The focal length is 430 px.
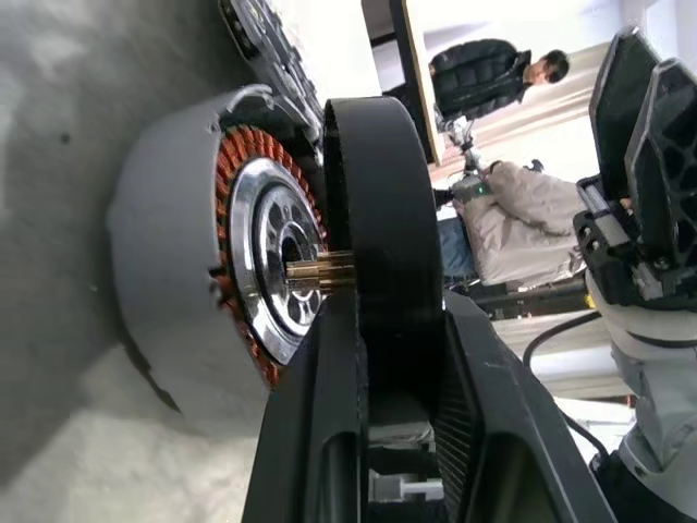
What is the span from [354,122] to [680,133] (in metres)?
0.104

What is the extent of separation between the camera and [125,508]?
0.271ft

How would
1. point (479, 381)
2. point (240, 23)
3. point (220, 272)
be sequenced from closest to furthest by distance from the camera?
point (479, 381)
point (220, 272)
point (240, 23)

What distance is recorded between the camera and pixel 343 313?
8.3 cm

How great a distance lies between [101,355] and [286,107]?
87 millimetres

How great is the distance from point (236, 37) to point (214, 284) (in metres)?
0.096

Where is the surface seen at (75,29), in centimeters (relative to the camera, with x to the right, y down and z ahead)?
(-6.1, -5.2, 9.4)

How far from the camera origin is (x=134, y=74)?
0.111 meters

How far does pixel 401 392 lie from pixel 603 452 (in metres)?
0.243

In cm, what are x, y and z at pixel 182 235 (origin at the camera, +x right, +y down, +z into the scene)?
(-3.3, -0.5, 8.4)

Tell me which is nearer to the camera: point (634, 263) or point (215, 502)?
point (215, 502)

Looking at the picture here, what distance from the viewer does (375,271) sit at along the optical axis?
0.247 feet

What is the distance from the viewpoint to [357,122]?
0.298ft

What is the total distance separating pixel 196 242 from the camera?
83mm

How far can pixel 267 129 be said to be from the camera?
0.432 feet

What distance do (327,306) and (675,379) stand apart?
21.7cm

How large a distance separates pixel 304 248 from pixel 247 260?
36 mm

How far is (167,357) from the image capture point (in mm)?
90

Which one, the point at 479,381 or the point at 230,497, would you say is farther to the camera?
the point at 230,497

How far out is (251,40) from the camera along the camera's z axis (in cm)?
13.7

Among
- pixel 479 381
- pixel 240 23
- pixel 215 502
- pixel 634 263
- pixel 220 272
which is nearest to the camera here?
pixel 479 381

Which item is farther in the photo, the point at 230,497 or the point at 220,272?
the point at 230,497

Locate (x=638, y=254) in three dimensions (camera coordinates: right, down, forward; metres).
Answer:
(0.118, -0.003, 0.172)
